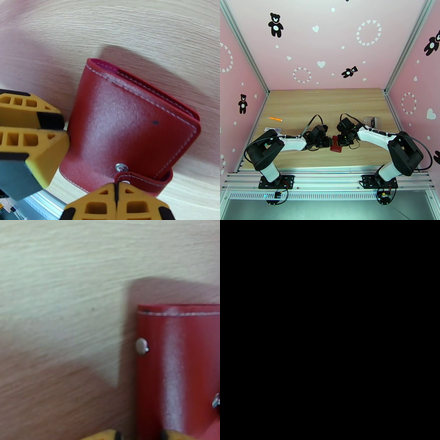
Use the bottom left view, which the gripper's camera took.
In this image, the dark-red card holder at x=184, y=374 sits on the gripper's right.
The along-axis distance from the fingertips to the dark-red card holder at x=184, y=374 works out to 0.5in.
